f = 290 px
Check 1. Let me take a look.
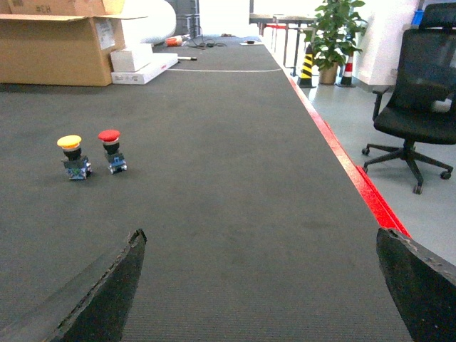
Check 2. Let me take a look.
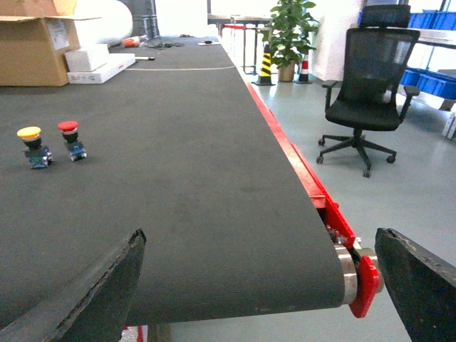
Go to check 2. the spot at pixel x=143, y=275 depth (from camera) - 14.2 inches.
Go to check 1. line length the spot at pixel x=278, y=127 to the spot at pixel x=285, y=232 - 17.3 inches.
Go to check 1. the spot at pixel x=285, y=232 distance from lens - 16.5 inches.
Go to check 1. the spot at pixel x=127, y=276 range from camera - 3.3 inches.
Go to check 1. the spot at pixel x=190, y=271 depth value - 14.1 inches.
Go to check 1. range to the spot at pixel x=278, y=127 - 31.4 inches.
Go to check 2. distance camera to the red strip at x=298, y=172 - 23.2 inches.
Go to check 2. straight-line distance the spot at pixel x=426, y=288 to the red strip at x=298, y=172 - 20.5 inches.
